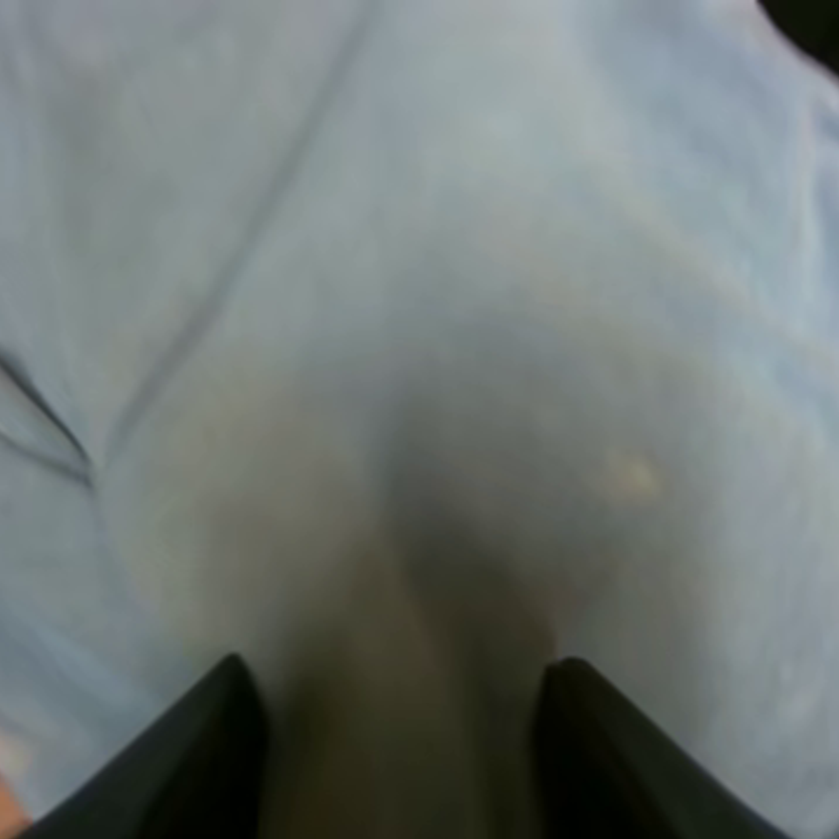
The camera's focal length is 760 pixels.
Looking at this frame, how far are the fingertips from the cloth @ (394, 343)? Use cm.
4.9 centimetres
